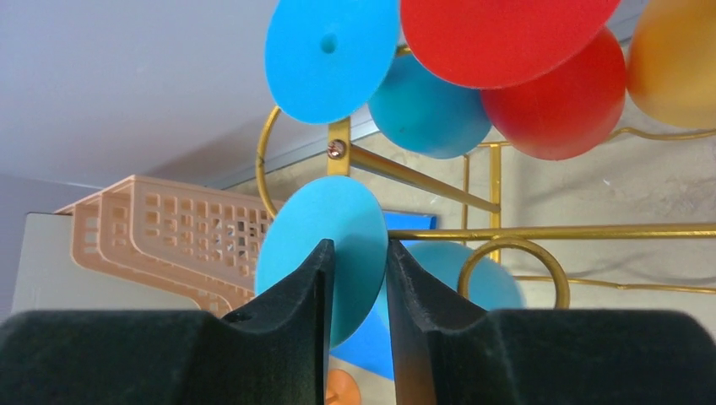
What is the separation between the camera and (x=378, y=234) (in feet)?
0.454

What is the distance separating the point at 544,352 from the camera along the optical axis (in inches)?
1.26

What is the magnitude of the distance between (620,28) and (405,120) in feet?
1.084

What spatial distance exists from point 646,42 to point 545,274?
0.283 m

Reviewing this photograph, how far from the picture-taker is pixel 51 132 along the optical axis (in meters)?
0.494

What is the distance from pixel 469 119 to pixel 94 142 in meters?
0.552

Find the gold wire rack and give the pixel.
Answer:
[439,179]

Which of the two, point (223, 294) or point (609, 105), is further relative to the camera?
point (223, 294)

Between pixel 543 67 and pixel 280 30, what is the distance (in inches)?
4.78

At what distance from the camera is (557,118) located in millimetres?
196

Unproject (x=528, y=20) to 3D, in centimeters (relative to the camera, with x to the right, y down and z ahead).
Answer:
(5.2, -6.0, 11.6)

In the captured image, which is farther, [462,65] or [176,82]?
[176,82]

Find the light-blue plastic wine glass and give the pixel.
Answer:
(291,240)

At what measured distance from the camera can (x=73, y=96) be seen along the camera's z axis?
0.416 metres

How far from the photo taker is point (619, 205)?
37.9 centimetres

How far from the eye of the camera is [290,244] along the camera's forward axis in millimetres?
161

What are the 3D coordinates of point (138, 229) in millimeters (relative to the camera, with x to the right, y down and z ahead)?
(-245, 22, 395)

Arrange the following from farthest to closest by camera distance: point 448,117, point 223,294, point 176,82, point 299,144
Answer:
point 299,144
point 223,294
point 176,82
point 448,117

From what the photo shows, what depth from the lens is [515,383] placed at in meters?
0.033
